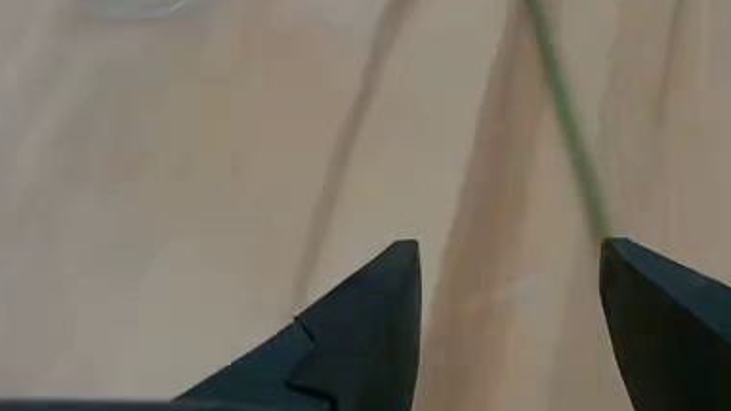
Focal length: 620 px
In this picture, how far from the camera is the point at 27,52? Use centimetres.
Somewhere near 23.6 centimetres.

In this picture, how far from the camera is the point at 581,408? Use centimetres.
Somewhere near 21.4 centimetres.

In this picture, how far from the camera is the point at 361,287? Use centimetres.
Somewhere near 8.5 centimetres.

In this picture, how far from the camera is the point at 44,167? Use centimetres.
Somewhere near 22.7 centimetres.

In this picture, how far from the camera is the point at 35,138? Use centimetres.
Somewhere near 22.9 centimetres.

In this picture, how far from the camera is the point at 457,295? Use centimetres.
Somewhere near 22.2 centimetres.

